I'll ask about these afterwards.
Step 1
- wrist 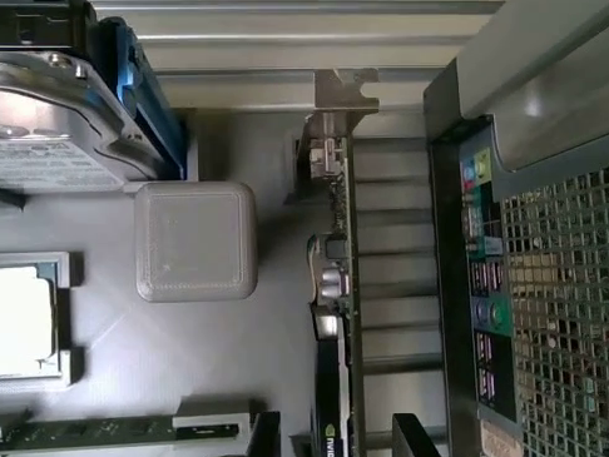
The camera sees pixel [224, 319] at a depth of 0.254 meters.
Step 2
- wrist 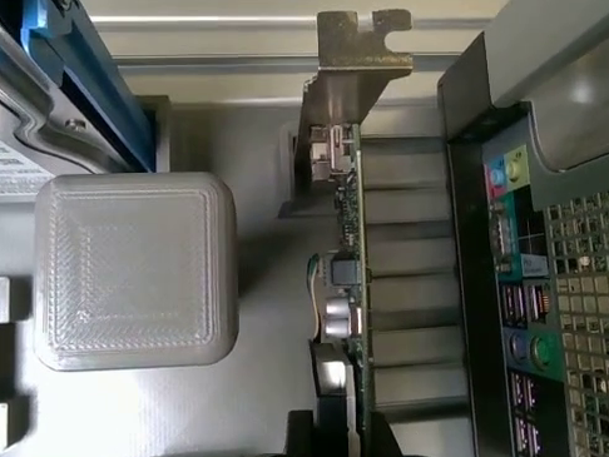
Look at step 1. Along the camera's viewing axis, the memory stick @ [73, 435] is 0.224 meters out.
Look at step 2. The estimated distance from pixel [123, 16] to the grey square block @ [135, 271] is 0.198 meters.
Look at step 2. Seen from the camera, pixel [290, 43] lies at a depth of 0.233 meters.
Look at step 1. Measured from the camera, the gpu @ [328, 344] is 0.182 meters away.
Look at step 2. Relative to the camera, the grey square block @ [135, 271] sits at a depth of 0.070 meters.
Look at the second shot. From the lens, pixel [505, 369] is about 0.203 meters away.
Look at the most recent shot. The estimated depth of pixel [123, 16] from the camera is 0.227 meters.
